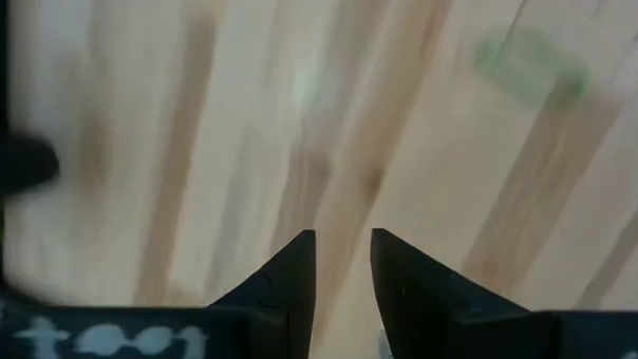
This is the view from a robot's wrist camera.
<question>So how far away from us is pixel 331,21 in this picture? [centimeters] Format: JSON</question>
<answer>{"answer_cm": 27.4}</answer>
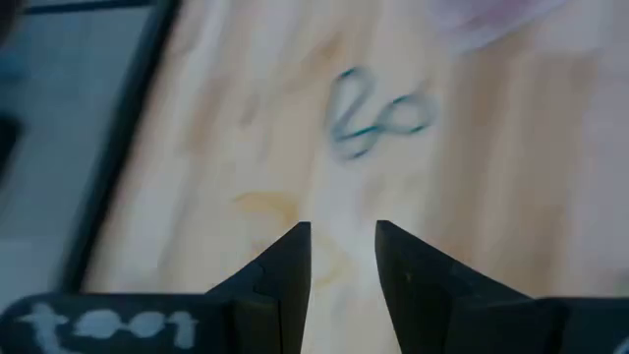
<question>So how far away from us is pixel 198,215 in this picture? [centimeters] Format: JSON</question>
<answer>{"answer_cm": 30.0}</answer>
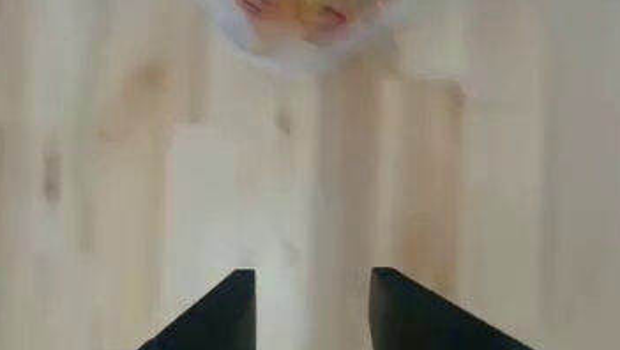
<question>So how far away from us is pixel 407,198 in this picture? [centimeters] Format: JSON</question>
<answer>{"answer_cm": 33.2}</answer>
